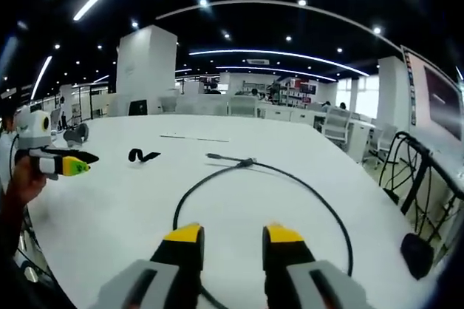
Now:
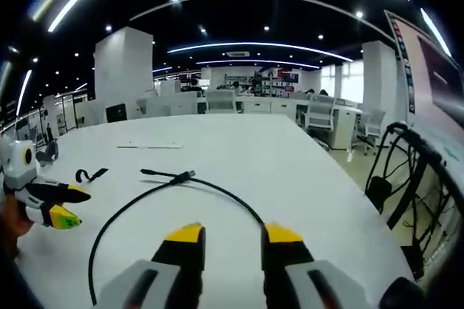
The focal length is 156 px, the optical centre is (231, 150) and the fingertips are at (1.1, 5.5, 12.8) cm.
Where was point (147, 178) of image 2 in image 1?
[212, 162]
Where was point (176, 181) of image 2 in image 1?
[241, 165]
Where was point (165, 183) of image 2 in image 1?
[231, 166]
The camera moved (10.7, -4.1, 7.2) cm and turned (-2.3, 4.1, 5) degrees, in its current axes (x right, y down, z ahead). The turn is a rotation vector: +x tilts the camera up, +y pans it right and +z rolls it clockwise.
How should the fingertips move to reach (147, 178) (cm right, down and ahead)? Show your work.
Match in image 1: (212, 162)
Lens distortion: too large to triangulate
Depth by eye: about 30.4 cm
Right of the camera: about -18.6 cm
Down from the camera: about 6.1 cm
Offset = (right, down, depth) - fingertips = (-18.6, 6.1, 30.4) - (1.1, 5.5, 12.8) = (-19.7, 0.6, 17.6) cm
Would the fingertips close on that exact spot? no
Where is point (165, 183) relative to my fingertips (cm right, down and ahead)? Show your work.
Match in image 1: (231, 166)
Lens distortion: too large to triangulate
Depth by eye: about 27.8 cm
Right of the camera: about -12.8 cm
Down from the camera: about 6.3 cm
Offset = (right, down, depth) - fingertips = (-12.8, 6.3, 27.8) - (1.1, 5.5, 12.8) = (-13.9, 0.8, 15.0) cm
Would the fingertips close on that exact spot? no
